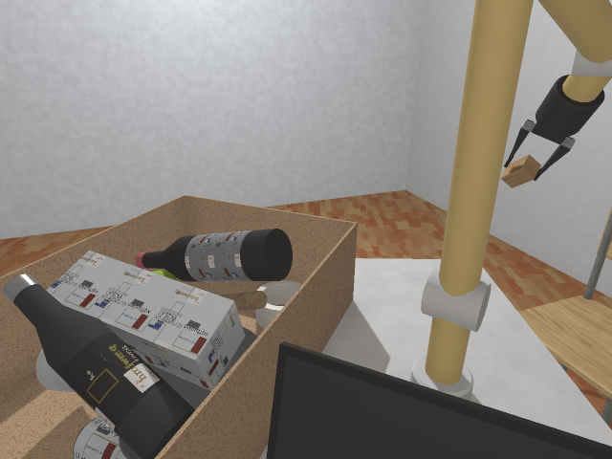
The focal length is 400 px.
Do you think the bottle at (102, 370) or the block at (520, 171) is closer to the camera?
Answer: the bottle
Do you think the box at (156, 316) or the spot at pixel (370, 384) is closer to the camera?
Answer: the spot at pixel (370, 384)
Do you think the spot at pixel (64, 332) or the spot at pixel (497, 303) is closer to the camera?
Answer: the spot at pixel (64, 332)
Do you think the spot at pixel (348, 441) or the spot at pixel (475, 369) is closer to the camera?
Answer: the spot at pixel (348, 441)
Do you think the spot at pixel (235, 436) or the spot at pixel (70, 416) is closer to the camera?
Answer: the spot at pixel (235, 436)
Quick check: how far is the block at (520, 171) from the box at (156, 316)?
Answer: approx. 69.7cm
